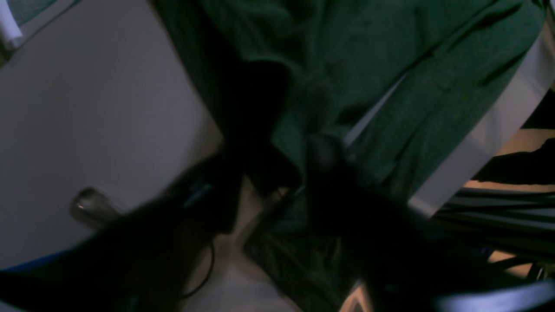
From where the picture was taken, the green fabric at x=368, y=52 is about 21.5 cm away.
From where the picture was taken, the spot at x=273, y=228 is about 18.0 cm away.
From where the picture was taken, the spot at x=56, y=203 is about 15.6 cm away.
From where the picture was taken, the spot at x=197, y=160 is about 18.0 cm away.
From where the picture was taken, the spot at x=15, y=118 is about 15.0 cm away.
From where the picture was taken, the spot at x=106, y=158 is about 16.4 cm away.
